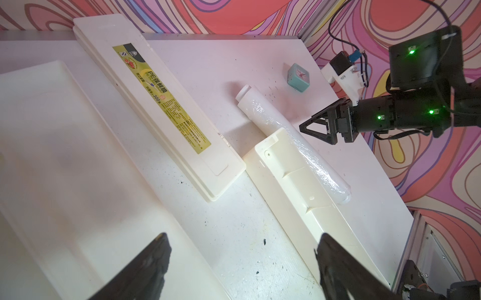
[request] How much is the width of the small teal box?
[reply] 0.075 metres
[request] For my depth test, please say which of the yellow label and the long open dispenser tray is the farther object.
[reply] the long open dispenser tray
